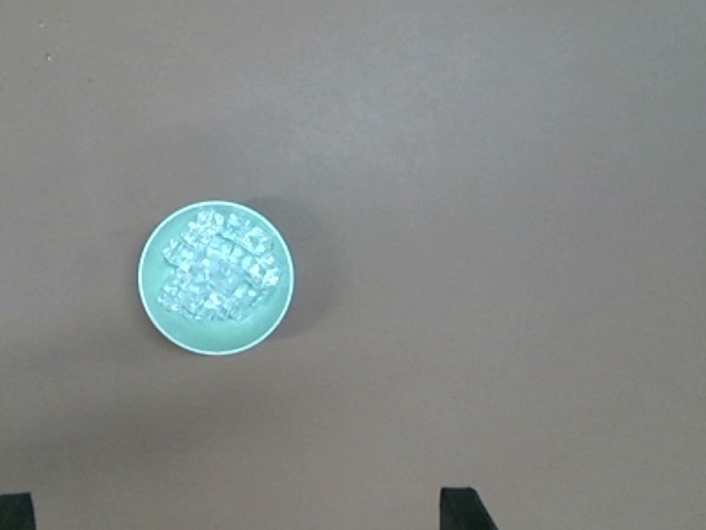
How far off is the surface at [657, 250] from whoever took this picture? -> Approx. 68.2 cm
distance from camera to the surface at [352, 117]? -> Approx. 63.8 cm
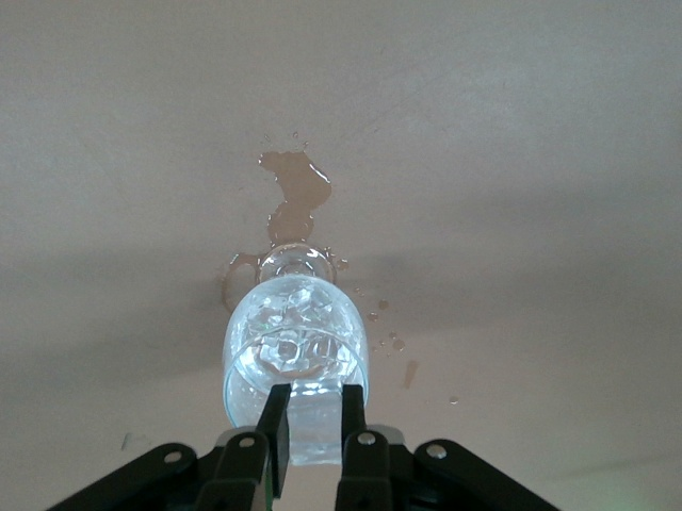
How far off is the surface at [422, 230] from whoever took this picture? -> Approx. 37.3 cm
distance from camera to the surface at [139, 224]? -> Approx. 34.6 cm
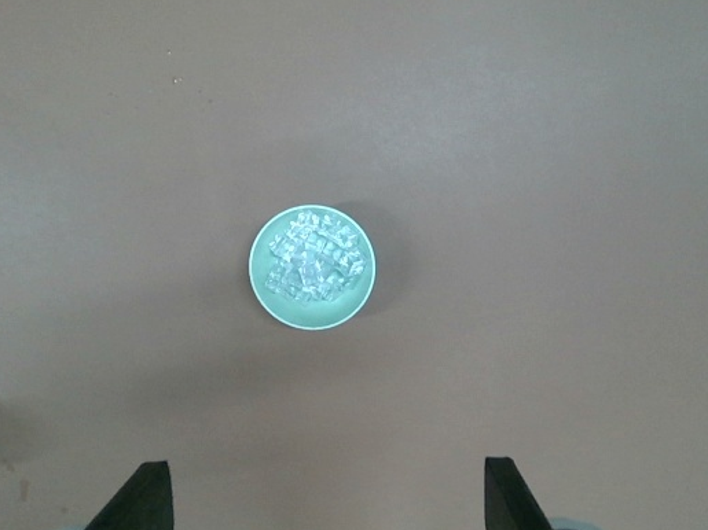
How far off is the surface at [173, 137] from whoever took this picture? -> Approx. 60.2 cm
distance from camera to the surface at [466, 194]? -> Approx. 60.5 cm
